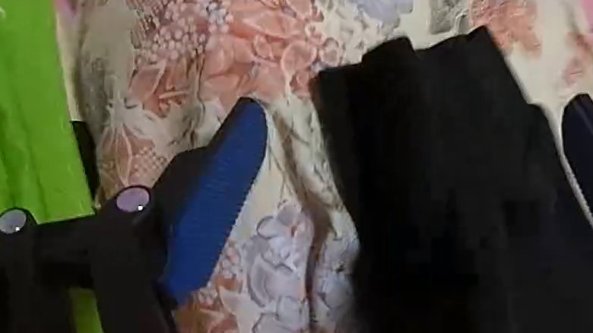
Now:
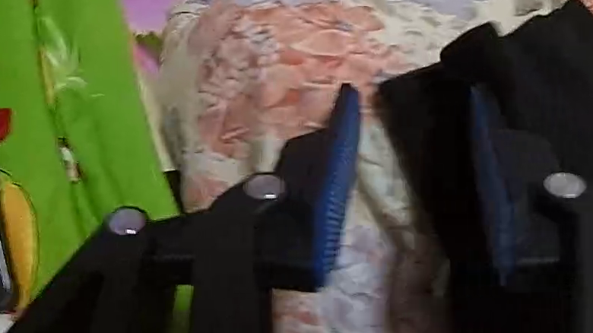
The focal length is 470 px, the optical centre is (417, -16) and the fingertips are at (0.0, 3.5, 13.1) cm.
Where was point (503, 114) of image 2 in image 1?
[416, 121]
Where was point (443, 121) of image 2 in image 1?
[359, 118]
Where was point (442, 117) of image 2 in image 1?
[359, 114]
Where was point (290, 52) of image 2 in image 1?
[239, 25]
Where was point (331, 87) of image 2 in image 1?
[276, 67]
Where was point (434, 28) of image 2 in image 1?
[363, 30]
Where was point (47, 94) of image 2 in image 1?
out of view
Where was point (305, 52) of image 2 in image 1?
[254, 28]
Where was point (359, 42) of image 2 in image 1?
[301, 28]
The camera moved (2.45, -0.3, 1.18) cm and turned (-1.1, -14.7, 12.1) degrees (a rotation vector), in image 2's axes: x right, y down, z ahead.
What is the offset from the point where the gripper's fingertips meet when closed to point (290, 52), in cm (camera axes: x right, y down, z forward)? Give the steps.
In image 1: (239, 25)
Lens distortion: small
With the camera's turn undone = (239, 25) rotated by (1.1, 14.7, -12.1) degrees = (377, 36)
Disparity in x = 377 - 290 = 87 px
Pixels from centre = 377 - 417 = -40 px
Depth = (focal length * move right - pixels from centre * move ahead) / disparity = (470 * 2.45 - (-40) * 1.18) / 87 = (1151.5 - (-47.2)) / 87 = 1198.7 / 87 = 13.8 cm
Right of the camera ≈ -3.9 cm
Down from the camera ≈ 2.1 cm
Offset = (right, down, depth) - fingertips = (-3.9, 2.1, 13.8) - (0.0, 3.5, 13.1) = (-3.9, -1.4, 0.7) cm
Between the fingers? maybe
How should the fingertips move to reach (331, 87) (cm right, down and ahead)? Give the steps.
In image 1: (276, 67)
Lens distortion: small
With the camera's turn undone = (276, 67) rotated by (1.1, 14.7, -12.1) degrees = (418, 69)
Disparity in x = 418 - 331 = 87 px
Pixels from centre = 418 - 417 = 1 px
Depth = (focal length * move right - pixels from centre * move ahead) / disparity = (470 * 2.45 - 1 * 1.18) / 87 = (1151.5 - 1.18) / 87 = 1150.32 / 87 = 13.2 cm
Right of the camera = (x - centre x) * depth / focal length = (331 - 417) * 13.2 / 470 = -2.4 cm
Down from the camera = (y - centre y) * depth / focal length = (87 - (-16)) * 13.2 / 470 = 2.9 cm
Offset = (right, down, depth) - fingertips = (-2.4, 2.9, 13.2) - (0.0, 3.5, 13.1) = (-2.4, -0.6, 0.1) cm
Between the fingers? maybe
